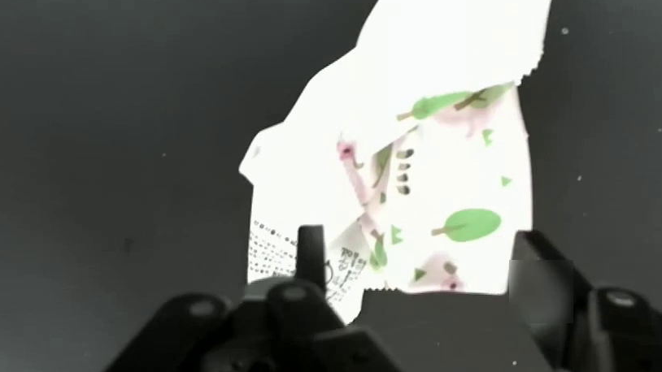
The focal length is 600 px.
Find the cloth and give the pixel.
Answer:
(440, 167)

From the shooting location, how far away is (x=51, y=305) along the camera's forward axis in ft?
1.031

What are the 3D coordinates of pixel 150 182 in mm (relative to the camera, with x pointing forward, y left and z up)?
(279, 85, 2)

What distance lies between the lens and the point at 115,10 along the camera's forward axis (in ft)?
0.821

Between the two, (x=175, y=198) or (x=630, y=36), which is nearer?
(x=630, y=36)

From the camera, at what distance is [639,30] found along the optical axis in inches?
8.92

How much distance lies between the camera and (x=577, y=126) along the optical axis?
9.55 inches

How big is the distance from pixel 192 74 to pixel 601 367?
0.672ft

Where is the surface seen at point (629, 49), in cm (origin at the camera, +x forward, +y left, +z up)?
(22.9, -11.2, 5.1)

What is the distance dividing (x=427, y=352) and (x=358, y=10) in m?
0.167

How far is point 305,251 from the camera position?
14.6 cm

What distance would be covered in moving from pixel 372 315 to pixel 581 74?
0.470 ft

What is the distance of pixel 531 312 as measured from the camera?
0.157 metres

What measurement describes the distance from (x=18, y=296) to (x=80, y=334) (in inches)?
1.52

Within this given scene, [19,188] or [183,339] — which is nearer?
[183,339]

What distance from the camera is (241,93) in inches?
10.12

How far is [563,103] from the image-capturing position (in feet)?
0.787

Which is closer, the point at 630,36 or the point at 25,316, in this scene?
the point at 630,36
